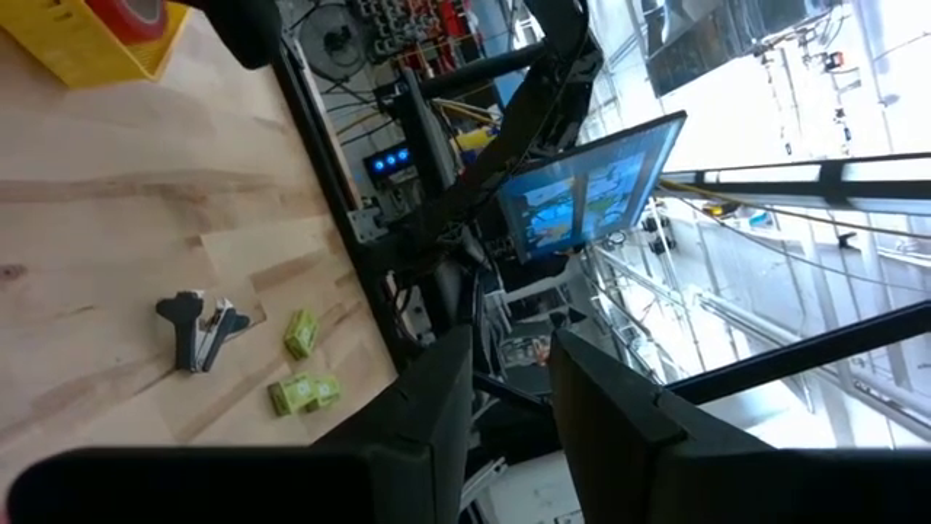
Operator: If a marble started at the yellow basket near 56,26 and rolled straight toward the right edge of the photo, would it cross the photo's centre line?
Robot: yes
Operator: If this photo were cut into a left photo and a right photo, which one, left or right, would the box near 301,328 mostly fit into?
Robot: left
